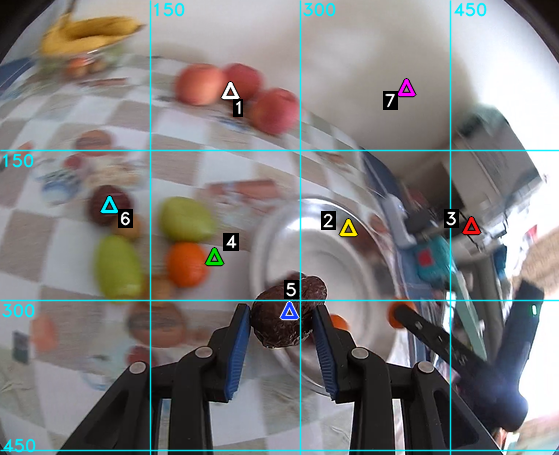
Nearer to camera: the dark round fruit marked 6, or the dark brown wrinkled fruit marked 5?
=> The dark brown wrinkled fruit, by the look of it.
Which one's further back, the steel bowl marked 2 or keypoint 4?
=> The steel bowl marked 2 is further away.
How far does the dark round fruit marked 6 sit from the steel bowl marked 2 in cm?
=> Looks like 28.5 cm.
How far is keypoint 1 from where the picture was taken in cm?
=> Depth: 31.4 cm.
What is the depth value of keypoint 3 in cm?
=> Somewhere near 42.5 cm.
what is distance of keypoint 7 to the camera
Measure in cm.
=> Approximately 40.3 cm.
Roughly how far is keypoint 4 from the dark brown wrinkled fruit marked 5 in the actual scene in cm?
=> Approximately 11.2 cm.
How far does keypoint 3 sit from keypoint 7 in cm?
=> Approximately 38.0 cm.
